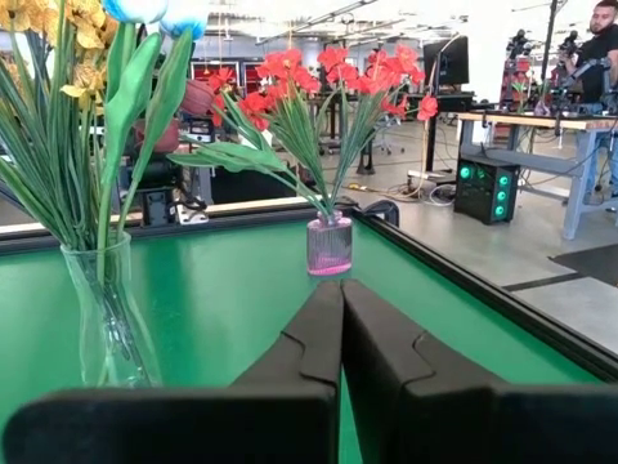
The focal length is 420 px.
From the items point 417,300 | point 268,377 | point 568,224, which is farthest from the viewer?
point 568,224

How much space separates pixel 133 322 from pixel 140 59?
7.45 inches

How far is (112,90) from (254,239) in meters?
0.457

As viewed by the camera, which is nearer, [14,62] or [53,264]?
[14,62]

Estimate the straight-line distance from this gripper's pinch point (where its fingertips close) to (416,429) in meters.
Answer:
0.056

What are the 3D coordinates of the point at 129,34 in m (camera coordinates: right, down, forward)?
(-0.111, -0.122, 0.251)

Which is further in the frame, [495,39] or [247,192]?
[495,39]

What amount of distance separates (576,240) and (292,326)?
3.634 metres

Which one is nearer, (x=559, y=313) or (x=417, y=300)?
(x=417, y=300)

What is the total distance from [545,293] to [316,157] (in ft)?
7.541

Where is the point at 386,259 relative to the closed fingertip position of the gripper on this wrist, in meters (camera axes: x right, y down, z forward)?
(0.109, 0.022, 0.516)

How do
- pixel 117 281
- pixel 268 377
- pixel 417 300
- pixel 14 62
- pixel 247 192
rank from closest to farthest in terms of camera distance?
pixel 268 377
pixel 14 62
pixel 117 281
pixel 417 300
pixel 247 192

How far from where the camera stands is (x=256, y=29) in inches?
159.43

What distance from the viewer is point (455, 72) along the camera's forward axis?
3.627 m

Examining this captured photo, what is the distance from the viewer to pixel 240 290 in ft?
1.733

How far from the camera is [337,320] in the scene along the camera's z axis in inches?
3.11

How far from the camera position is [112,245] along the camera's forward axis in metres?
0.297

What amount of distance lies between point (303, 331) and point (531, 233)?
142.16 inches

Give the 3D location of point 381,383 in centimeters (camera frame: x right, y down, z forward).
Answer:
(1.2, 2.5, 6.9)

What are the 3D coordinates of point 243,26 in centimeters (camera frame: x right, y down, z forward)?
(-63.4, -198.9, 399.9)

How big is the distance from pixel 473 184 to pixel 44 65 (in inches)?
147.93

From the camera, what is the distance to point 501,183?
11.342ft

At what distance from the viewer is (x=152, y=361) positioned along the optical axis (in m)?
0.343

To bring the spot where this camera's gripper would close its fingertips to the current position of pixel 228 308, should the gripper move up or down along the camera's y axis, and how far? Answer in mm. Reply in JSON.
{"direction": "down", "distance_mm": 71}

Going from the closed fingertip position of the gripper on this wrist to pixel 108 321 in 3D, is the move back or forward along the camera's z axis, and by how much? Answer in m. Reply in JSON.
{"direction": "forward", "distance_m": 0.193}

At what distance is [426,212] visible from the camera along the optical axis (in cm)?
382.6

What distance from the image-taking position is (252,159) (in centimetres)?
48.7
